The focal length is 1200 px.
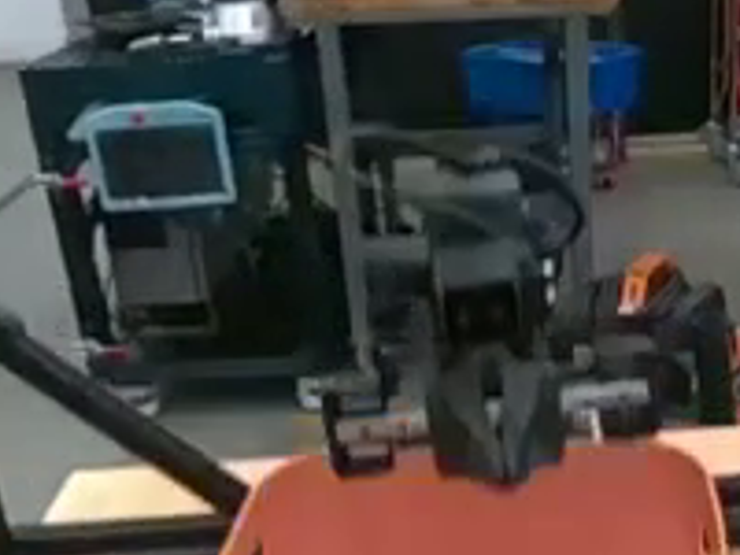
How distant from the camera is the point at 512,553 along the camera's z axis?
0.75 metres

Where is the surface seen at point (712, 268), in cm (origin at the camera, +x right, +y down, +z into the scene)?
(98.2, -3.1, 334.8)

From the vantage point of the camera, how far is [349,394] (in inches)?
26.08

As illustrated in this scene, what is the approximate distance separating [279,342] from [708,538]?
229.0 cm

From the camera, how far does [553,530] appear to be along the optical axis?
2.418 feet

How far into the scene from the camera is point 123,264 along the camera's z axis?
2.88 m

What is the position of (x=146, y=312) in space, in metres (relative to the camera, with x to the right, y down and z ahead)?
(-0.499, 0.091, 2.944)

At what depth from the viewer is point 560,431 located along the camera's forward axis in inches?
25.05

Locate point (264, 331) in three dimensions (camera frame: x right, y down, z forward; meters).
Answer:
(-0.230, 0.132, 2.918)

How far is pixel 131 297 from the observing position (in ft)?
9.49

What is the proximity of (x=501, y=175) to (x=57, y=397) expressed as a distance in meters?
0.32

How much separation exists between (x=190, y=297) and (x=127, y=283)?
0.14m

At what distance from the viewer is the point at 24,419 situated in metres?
2.92

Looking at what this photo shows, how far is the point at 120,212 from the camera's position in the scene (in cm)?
283.2

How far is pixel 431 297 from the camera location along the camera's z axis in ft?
2.15

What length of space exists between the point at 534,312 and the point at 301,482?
19.3 cm
